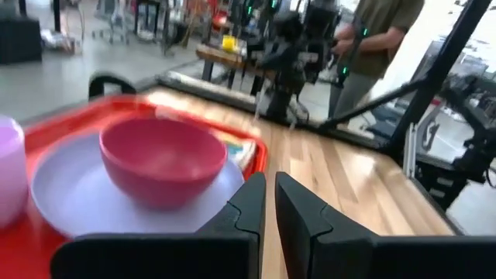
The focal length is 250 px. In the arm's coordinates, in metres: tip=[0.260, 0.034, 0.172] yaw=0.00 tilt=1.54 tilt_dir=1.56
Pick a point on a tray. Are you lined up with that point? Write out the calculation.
Tray: pixel (32, 240)
Spot straight below the gripper: below the picture
Offset right in the picture ≈ -0.187 m
Offset up in the picture ≈ 0.096 m
Picture right, in the arm's axes = (cos(yaw), sin(yaw)) = (cos(0.00), sin(0.00)) = (1.000, 0.000)
Picture up, in the arm's axes = (-sin(yaw), cos(yaw)) = (0.000, 1.000)
Move = offset right × picture right + offset up × picture up = -0.187 × (1.000, 0.000) + 0.096 × (0.000, 1.000) = (-0.187, 0.096) m
Target = tip + move = (0.260, 0.034) + (-0.187, 0.096) = (0.073, 0.130) m
Distance to move = √((-0.187)² + 0.096²) = 0.210 m
Lined up (within 0.02 m)? 0.210 ≥ 0.02, so no
